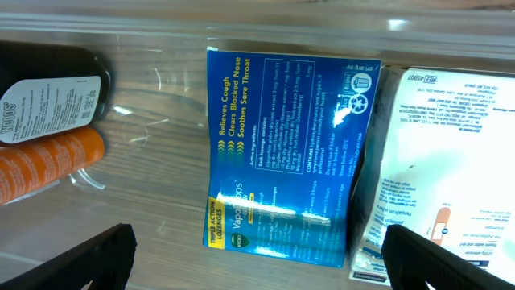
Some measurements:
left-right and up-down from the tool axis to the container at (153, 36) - 64 millimetres left and 65 millimetres up
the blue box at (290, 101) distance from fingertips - 64 millimetres
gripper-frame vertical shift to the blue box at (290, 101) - 38 millimetres up
